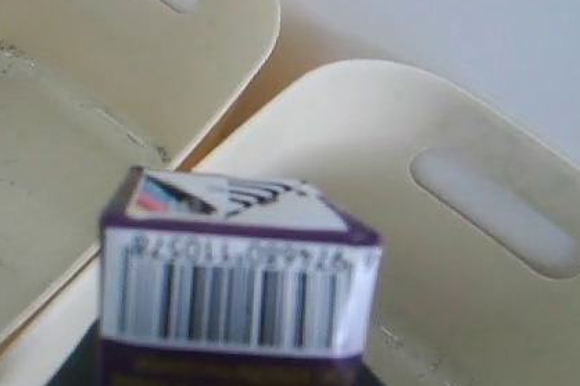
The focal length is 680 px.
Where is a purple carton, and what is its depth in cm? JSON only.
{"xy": [236, 289], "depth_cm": 7.5}
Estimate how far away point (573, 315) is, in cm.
27.0
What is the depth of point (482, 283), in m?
0.299
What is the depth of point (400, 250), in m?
0.319
